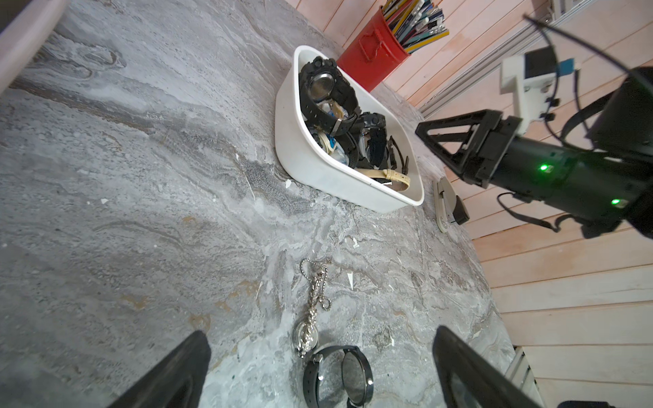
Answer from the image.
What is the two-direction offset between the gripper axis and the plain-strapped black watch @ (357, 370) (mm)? Right: 33 millimeters and down: 128 millimeters.
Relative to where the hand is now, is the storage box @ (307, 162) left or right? Left.
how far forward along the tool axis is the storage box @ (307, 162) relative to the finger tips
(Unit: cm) 16.6 centimeters.
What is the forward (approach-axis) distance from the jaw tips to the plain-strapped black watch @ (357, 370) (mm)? 61 millimeters.
